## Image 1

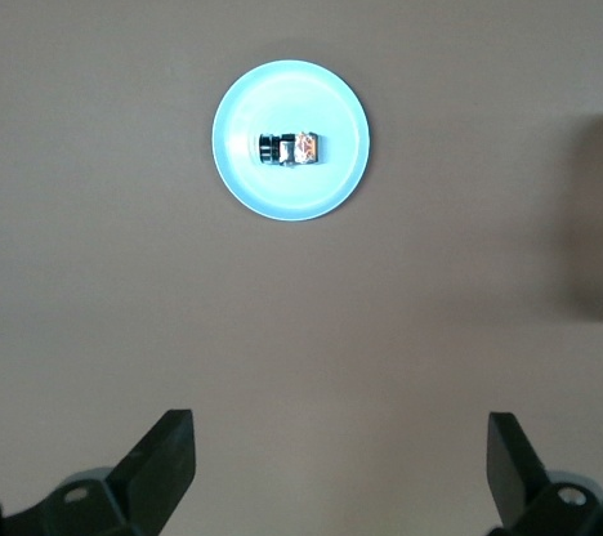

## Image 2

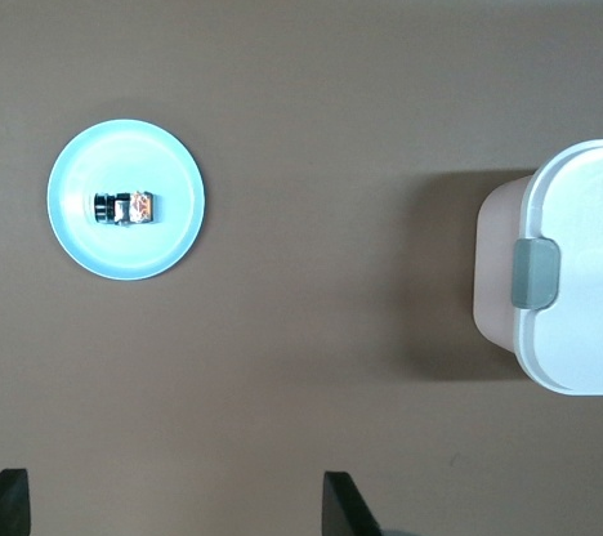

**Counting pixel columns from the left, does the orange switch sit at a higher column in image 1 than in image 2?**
yes

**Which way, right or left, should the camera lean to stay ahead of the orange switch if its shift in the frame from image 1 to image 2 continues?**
left

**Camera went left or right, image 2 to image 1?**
left

